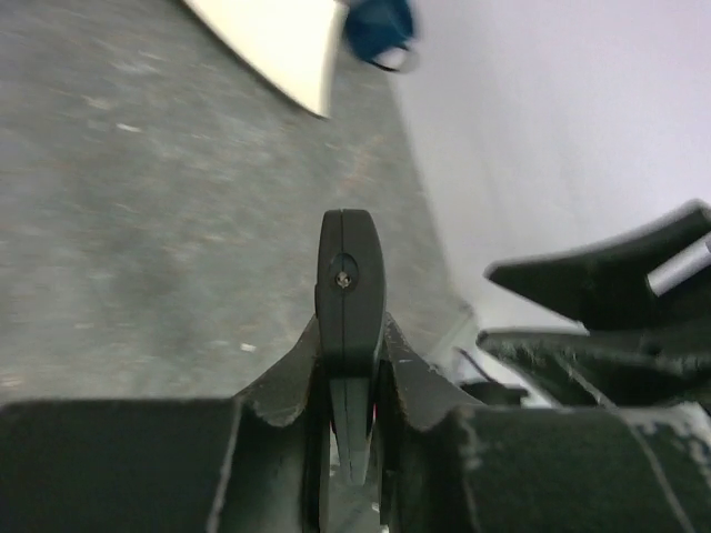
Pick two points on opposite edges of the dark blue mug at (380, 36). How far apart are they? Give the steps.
Actual span ≈ 9.8 cm
Endpoints: (346, 36), (413, 36)
Apparent span = 413 − 346 = 67 px
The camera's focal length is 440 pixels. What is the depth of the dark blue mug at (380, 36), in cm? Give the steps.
Distance = focal length × actual span ÷ apparent span = 440 × 9.8 ÷ 67 = 64.4 cm
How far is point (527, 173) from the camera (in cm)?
70.0
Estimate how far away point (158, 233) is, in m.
0.335
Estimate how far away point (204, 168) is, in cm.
38.2
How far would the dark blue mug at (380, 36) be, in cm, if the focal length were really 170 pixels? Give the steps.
Distance = focal length × actual span ÷ apparent span = 170 × 9.8 ÷ 67 = 24.9 cm
